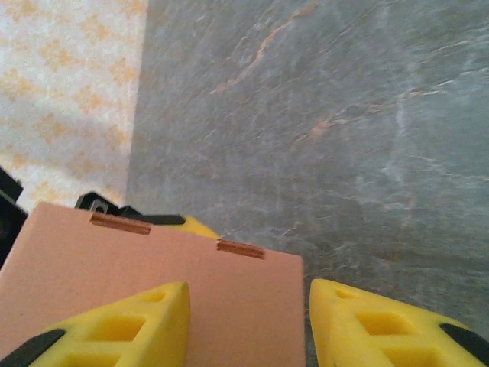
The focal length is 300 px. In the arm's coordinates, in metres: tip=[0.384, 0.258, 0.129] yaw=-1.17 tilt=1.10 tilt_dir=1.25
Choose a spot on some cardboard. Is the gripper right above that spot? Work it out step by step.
Cardboard: pixel (70, 265)
Spot straight below the gripper: (422, 269)
Gap right in the picture ≈ -0.030 m
Gap up in the picture ≈ 0.007 m
Picture right, in the arm's axes = (cos(yaw), sin(yaw)) = (cos(-1.17), sin(-1.17)) = (0.390, -0.921)
Picture up, in the arm's axes = (-sin(yaw), cos(yaw)) = (0.921, 0.390)
Move = gap right * picture right + gap up * picture up = -0.030 * (0.390, -0.921) + 0.007 * (0.921, 0.390) = (-0.005, 0.030) m
New position = tip + move = (0.384, 0.258) + (-0.005, 0.030) = (0.379, 0.288) m
Length of the move = sqrt((-0.005)^2 + 0.030^2) = 0.030 m
Lined up (within 0.02 m)? 0.030 >= 0.02, so no
